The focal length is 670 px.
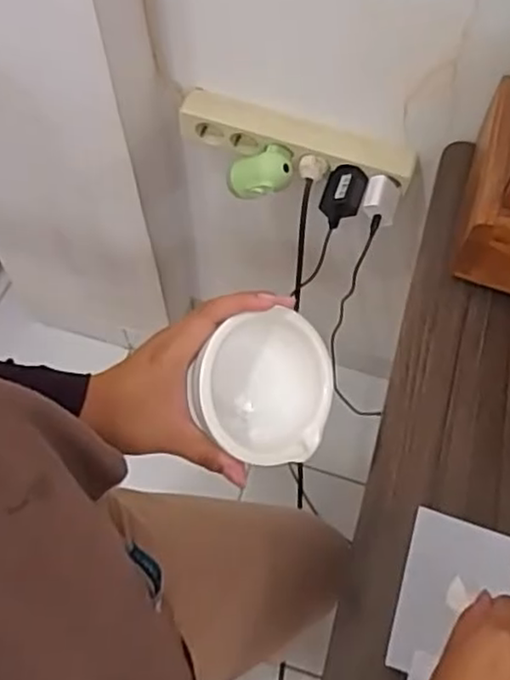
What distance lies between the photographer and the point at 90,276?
1.186 m

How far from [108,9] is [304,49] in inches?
8.81

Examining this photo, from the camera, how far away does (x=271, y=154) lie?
764mm

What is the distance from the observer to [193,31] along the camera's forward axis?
28.49 inches

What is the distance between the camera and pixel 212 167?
0.880m

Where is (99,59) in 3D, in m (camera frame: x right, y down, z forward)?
(-0.170, -0.312, 0.698)

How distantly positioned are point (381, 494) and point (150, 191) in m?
0.542

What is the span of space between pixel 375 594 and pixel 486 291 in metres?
0.277

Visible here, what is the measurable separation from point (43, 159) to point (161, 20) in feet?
0.936

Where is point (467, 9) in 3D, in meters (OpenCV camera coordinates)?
(0.230, -0.359, 0.649)

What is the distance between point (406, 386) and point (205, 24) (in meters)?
0.453

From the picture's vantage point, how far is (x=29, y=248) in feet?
3.752

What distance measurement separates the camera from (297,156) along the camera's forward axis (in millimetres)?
769

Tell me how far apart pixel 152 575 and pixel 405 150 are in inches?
21.45

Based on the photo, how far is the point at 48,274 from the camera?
3.933 ft

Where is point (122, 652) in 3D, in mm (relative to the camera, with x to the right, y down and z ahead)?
(-51, 118, 304)

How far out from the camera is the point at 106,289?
120.3 cm

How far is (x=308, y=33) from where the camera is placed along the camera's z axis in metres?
0.698

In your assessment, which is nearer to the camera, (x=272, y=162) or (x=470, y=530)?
(x=470, y=530)
